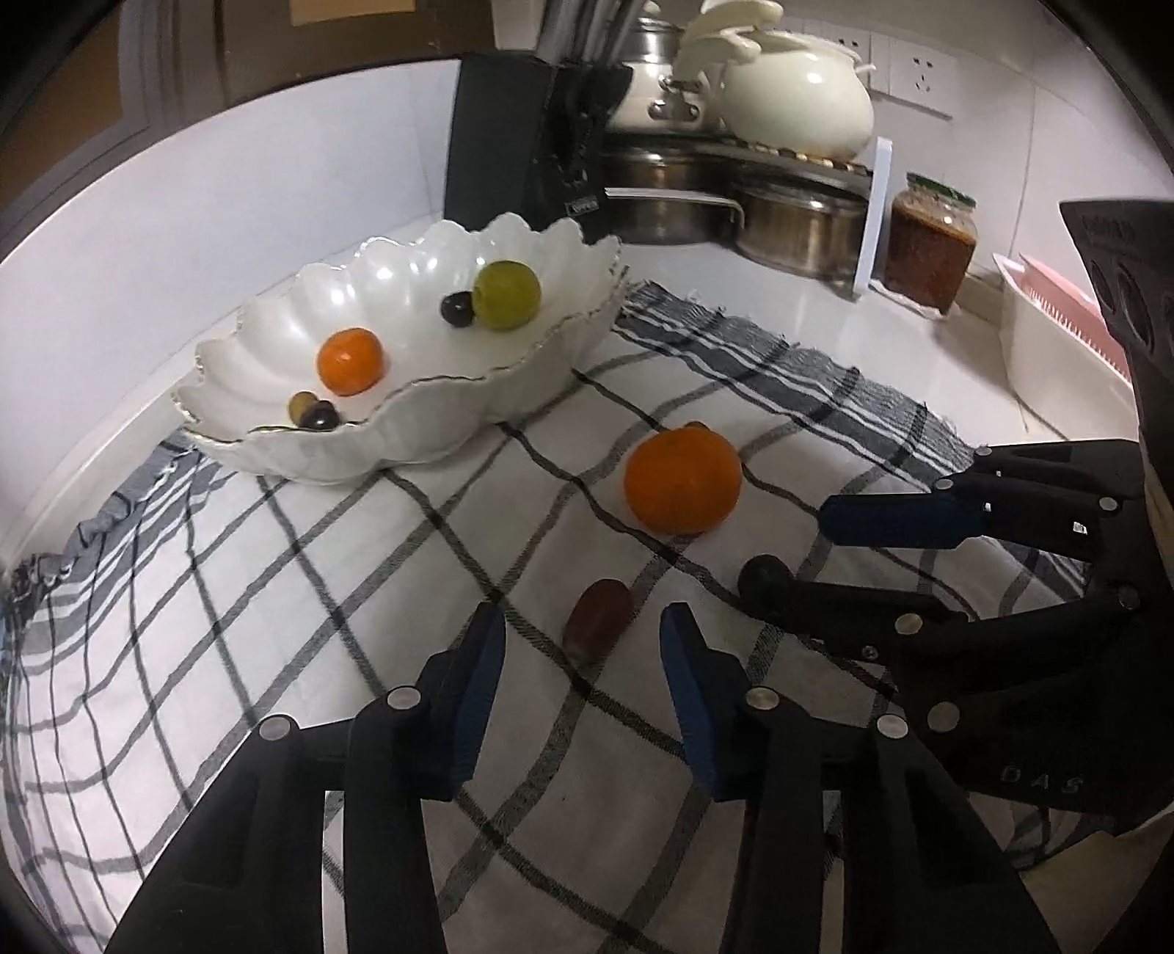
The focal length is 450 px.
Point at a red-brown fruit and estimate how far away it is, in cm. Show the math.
Position in the image: (598, 619)
Endpoints: (570, 660), (624, 583)
Size in the image = √((624 − 570)² + (660 − 583)²) = 94 px
Physical size ≈ 3.3 cm
Distance from the camera = focal length × physical size ÷ size in the image = 450 × 3.3 ÷ 94 = 15.8 cm
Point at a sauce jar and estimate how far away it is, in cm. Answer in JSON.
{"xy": [931, 246], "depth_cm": 29.4}
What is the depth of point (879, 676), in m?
0.132
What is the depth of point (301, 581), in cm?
17.5
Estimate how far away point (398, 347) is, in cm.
29.3
